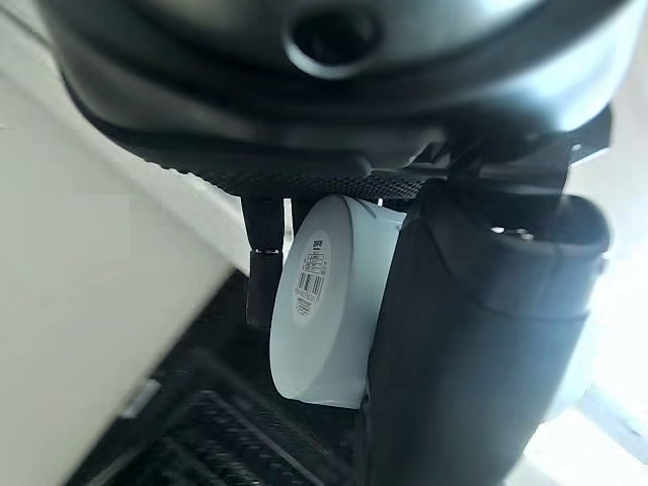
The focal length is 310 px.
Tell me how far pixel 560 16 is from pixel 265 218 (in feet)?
0.388

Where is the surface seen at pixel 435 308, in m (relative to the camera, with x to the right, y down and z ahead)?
(0.020, 0.011, 0.065)

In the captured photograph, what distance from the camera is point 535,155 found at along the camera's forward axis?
5.7 cm

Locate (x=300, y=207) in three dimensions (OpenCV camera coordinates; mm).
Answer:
(-17, -21, 127)

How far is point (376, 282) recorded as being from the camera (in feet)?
0.287

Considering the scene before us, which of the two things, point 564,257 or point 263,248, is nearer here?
point 564,257

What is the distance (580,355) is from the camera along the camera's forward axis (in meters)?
0.087

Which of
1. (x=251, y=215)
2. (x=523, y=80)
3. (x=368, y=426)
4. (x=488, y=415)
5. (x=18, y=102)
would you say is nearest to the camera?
(x=523, y=80)

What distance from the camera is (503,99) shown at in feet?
0.154

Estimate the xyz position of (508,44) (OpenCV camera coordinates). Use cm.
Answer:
(2.3, -2.9, 4.1)

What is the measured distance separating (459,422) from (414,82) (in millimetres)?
68

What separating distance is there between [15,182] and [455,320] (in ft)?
1.990

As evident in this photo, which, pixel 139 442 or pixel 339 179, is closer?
pixel 339 179

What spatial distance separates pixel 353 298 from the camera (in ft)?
0.282

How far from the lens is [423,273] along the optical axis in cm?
6.7

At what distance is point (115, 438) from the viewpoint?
41.2 centimetres

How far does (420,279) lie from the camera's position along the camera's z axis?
0.224ft

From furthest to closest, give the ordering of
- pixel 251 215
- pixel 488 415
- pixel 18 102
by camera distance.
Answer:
pixel 18 102, pixel 251 215, pixel 488 415

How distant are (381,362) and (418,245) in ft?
0.113

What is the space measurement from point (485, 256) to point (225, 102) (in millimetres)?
51

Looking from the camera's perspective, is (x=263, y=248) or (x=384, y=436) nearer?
(x=384, y=436)

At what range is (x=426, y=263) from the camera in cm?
6.7

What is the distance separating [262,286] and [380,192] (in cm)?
7.5
